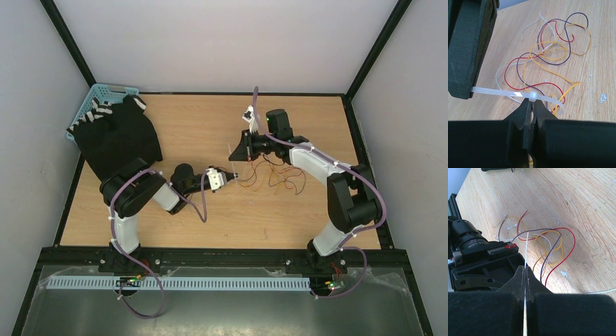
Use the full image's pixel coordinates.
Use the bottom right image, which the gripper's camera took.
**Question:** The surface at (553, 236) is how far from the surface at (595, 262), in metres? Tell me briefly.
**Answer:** About 0.100 m.

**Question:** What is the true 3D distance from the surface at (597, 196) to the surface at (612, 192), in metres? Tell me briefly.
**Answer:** Approximately 0.024 m.

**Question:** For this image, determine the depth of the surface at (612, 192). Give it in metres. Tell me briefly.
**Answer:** Around 0.234 m.

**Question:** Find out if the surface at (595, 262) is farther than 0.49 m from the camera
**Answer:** no

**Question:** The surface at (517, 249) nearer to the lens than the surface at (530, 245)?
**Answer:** yes

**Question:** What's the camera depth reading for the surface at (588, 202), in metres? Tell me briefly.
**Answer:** Somewhere near 0.257 m.

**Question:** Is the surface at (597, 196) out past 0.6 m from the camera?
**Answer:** no

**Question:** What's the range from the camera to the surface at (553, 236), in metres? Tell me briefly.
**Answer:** 0.296 m from the camera.

